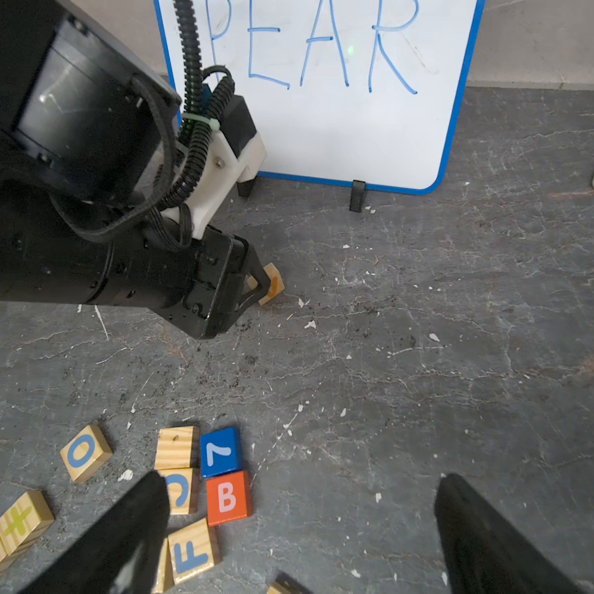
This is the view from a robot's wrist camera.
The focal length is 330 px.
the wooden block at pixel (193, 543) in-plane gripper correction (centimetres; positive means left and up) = [+8.2, -16.6]
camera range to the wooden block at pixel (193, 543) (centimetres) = 23.9
